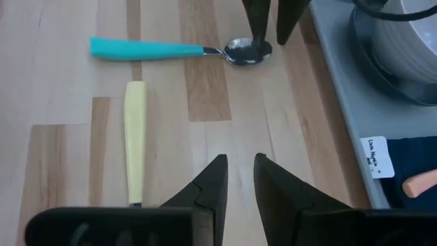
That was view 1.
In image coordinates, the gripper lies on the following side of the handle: right.
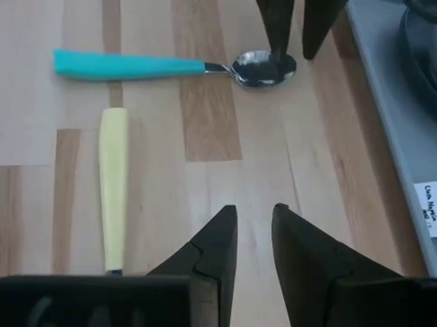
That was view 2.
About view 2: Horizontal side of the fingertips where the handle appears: left
